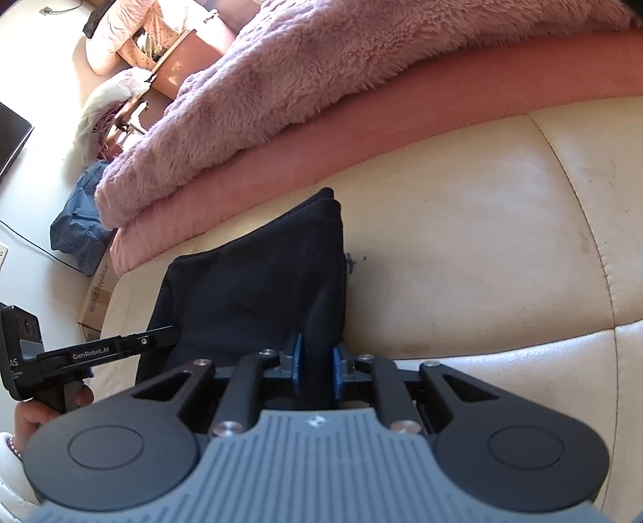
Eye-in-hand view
(1) What's the z-distance of the spot at (213,39) from the camera?
Solution: about 1.214 metres
(2) Find a cardboard box and give the pixel.
Solution: (97,298)
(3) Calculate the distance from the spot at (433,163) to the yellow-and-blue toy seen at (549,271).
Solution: yellow-and-blue toy not visible
